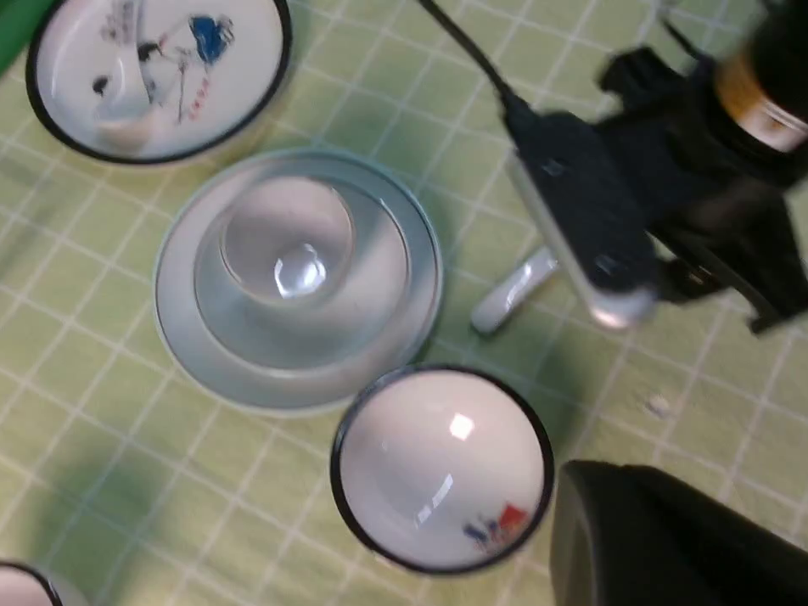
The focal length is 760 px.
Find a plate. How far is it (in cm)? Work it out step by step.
Position in the image: (205, 47)
Opposite edges: (26, 82), (280, 82)
Apparent size = 280 - 26 = 254 px
Physical size ≈ 17.6 cm
Depth = focal length * physical size / apparent size = 760 * 17.6 / 254 = 52.7 cm
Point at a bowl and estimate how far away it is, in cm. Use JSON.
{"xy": [443, 459], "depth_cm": 42.3}
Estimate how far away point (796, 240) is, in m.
0.306
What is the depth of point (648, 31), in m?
0.513
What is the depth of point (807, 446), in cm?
42.4
